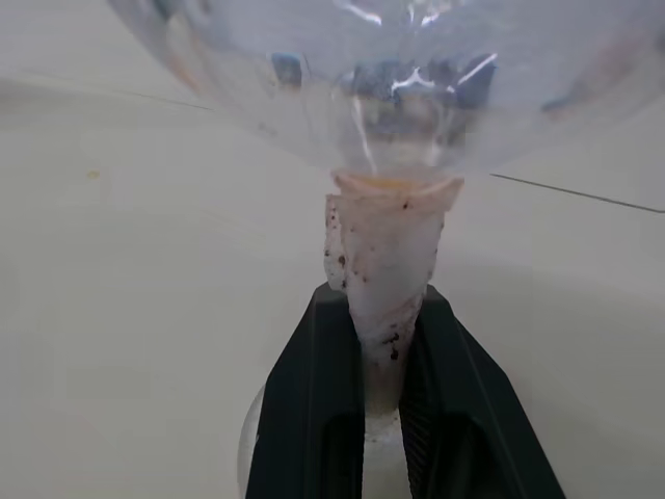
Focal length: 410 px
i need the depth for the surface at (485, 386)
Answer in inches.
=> Roughly 2.4 inches
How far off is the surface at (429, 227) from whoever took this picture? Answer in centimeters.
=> Roughly 5.9 centimeters
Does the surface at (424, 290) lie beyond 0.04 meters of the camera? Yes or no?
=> Yes
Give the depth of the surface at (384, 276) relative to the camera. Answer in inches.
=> Roughly 2.4 inches
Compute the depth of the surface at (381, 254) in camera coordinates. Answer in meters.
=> Roughly 0.060 meters
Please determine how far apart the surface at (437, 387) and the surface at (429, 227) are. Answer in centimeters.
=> Roughly 2.4 centimeters
